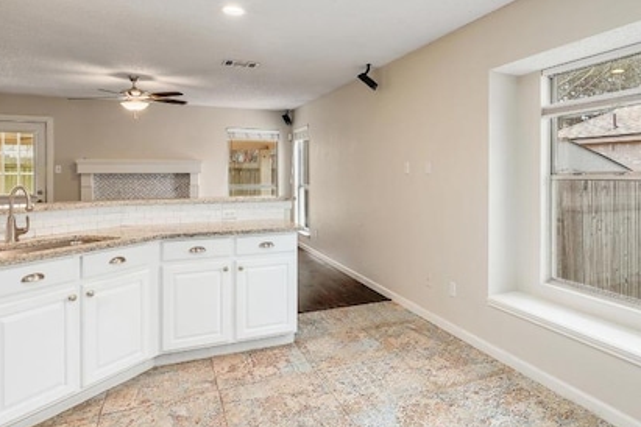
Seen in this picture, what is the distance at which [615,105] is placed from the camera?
2.60m

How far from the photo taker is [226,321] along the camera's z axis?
3588 mm

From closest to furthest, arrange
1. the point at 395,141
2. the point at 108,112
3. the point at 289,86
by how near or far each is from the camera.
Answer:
1. the point at 395,141
2. the point at 289,86
3. the point at 108,112

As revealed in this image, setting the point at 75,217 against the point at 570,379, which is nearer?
the point at 570,379

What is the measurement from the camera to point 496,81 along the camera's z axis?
10.7 ft

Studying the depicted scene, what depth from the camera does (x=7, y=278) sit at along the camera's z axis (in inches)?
101

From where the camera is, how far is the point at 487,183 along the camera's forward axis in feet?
10.8

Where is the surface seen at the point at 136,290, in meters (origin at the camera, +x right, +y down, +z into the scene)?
(-1.15, 0.49, 3.27)

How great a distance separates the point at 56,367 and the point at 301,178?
5.85 meters

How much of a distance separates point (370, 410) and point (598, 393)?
1253 mm

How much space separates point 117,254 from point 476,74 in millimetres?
2714

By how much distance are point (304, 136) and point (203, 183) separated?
6.05ft

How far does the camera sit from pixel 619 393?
229 centimetres

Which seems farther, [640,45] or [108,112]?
[108,112]

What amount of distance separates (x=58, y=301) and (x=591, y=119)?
3302 millimetres

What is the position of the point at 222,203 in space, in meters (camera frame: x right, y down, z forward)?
(-0.81, -0.09, 4.27)

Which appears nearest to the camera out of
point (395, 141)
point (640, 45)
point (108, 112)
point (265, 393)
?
point (640, 45)

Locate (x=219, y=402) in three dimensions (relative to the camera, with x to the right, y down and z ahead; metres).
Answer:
(-0.56, 1.09, 2.89)

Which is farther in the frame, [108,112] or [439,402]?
[108,112]

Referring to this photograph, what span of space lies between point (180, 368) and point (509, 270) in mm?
2423

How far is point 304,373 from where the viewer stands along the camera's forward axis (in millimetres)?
3237

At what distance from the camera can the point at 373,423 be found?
253 cm

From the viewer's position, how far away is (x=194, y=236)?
11.4 feet
